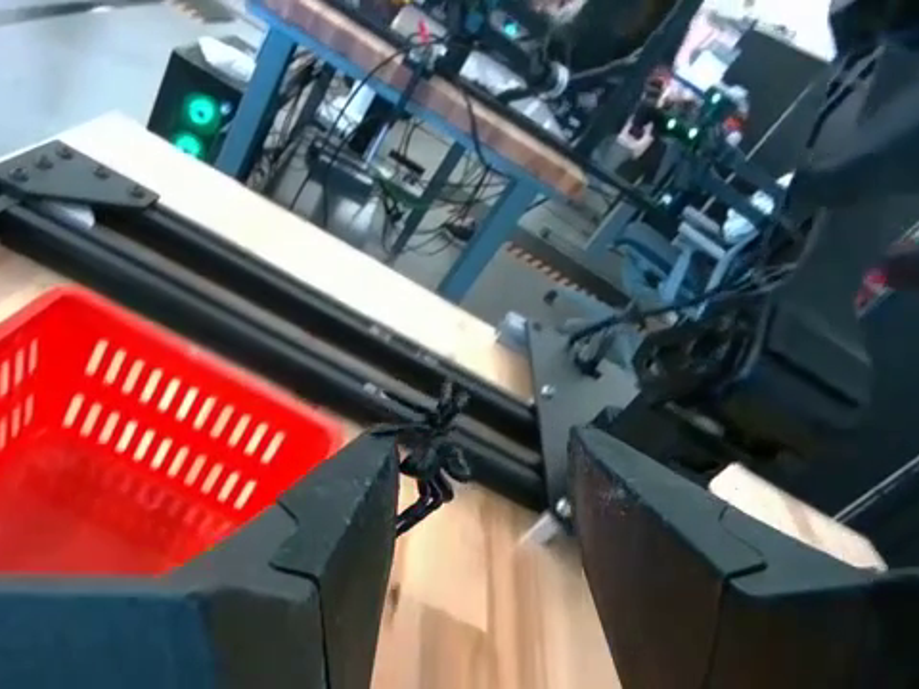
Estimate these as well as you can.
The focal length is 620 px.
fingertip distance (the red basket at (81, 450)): 19.1 cm.
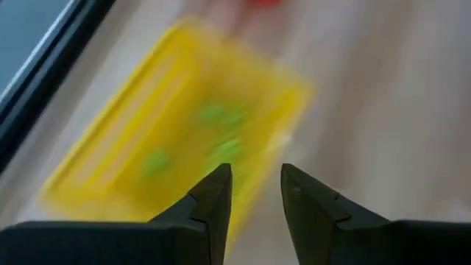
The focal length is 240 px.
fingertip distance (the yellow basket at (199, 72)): 13.6 cm.
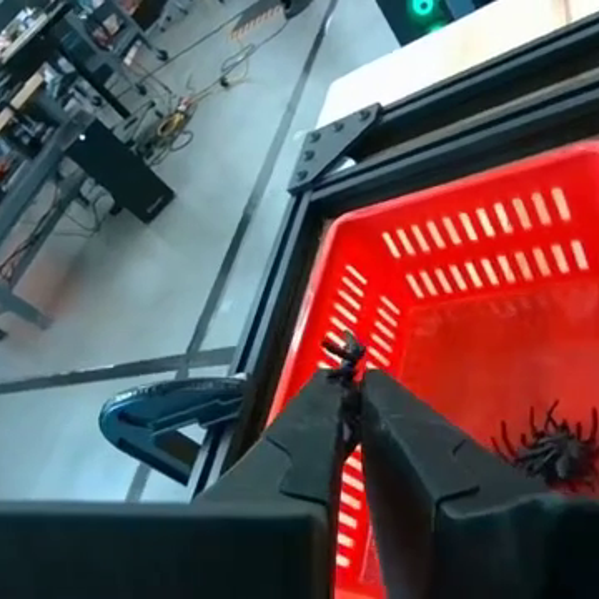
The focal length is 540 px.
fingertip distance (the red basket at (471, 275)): 14.4 cm.
